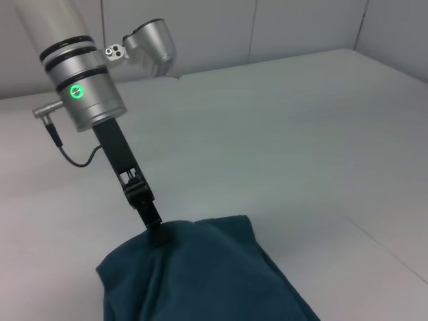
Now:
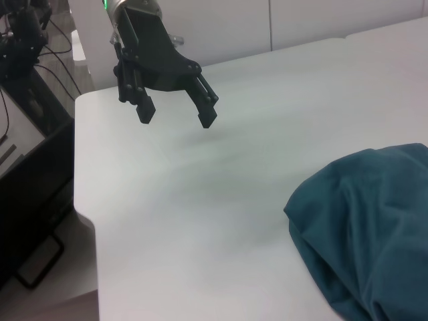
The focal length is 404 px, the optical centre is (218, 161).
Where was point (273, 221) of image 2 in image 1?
[81, 294]
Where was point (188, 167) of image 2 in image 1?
out of view
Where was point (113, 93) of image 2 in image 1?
out of view
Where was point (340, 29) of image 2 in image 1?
[176, 68]
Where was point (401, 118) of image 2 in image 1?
[215, 174]
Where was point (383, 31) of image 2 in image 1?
[214, 75]
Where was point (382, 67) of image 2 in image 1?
[208, 115]
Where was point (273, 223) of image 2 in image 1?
[80, 297]
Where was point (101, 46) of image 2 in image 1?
out of view
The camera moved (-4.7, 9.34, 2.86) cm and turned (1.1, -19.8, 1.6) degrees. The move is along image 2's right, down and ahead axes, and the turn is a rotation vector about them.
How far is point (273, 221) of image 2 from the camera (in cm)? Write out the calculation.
Same point in image 1: (81, 294)
Lens distortion: small
Corrected for the turn = (81, 294) rotated by (-1.1, 19.8, -1.6) degrees = (229, 297)
Parallax in y = 297 - 221 = 76 px
Pixels from centre = 297 - 161 = 136 px
Depth = (focal length * move down - pixels from centre * move ahead) / parallax = (404 * 9.34 - 136 * 2.86) / 76 = (3773.36 - 388.96) / 76 = 3384.4 / 76 = 44.5 cm
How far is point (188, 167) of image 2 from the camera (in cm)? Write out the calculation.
Same point in image 1: out of view, so can't triangulate
Depth ~ 56.3 cm
